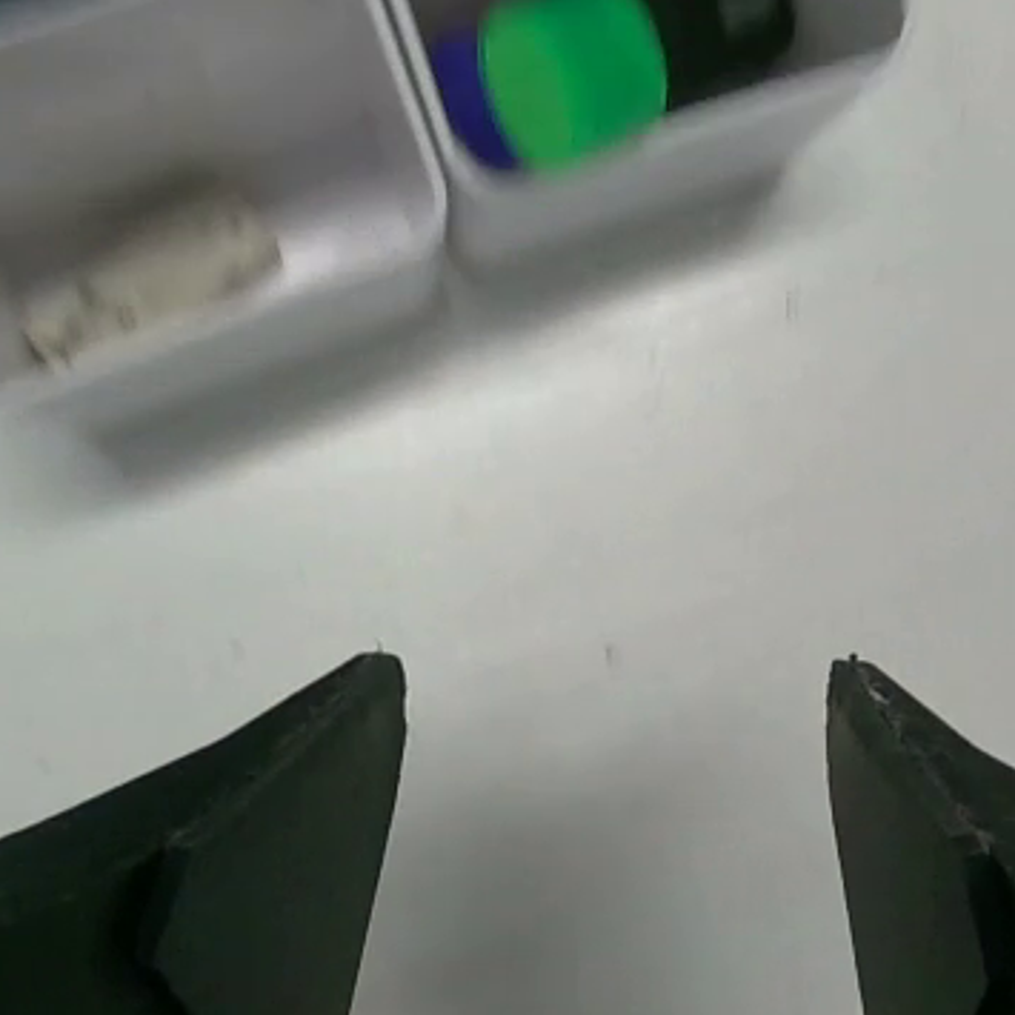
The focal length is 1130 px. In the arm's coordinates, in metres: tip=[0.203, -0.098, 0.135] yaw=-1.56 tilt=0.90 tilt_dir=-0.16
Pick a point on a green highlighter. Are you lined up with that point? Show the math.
Green highlighter: at (578, 61)
Where the gripper would land if lowered straight down: (523, 623)
Offset right in the picture ≈ 0.000 m
Offset up in the picture ≈ 0.096 m
Picture right, in the arm's axes = (cos(yaw), sin(yaw)) = (cos(-1.56), sin(-1.56)) = (0.011, -1.000)
Picture up, in the arm's axes = (-sin(yaw), cos(yaw)) = (1.000, 0.011)
Move = offset right × picture right + offset up × picture up = 0.000 × (0.011, -1.000) + 0.096 × (1.000, 0.011) = (0.096, 0.001) m
New position = tip + move = (0.203, -0.098) + (0.096, 0.001) = (0.299, -0.097) m
Distance to move = √(0.096² + 0.001²) = 0.096 m
Lined up (within 0.02 m)? 0.096 ≥ 0.02, so no
